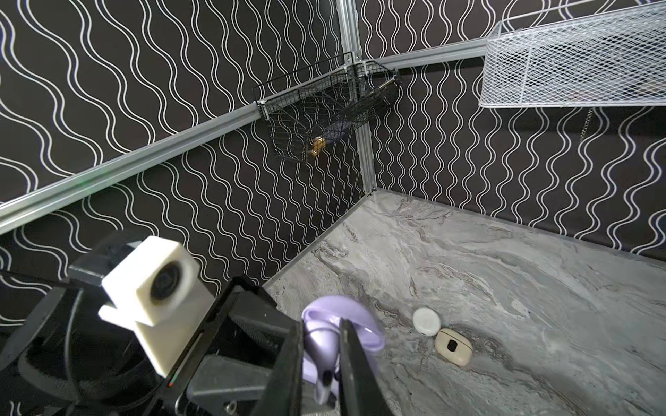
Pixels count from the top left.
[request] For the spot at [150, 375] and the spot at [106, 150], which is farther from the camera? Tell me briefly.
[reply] The spot at [106, 150] lies farther out.
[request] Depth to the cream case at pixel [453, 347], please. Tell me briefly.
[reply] About 39.2 centimetres.
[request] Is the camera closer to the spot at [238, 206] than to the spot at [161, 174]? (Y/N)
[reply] N.
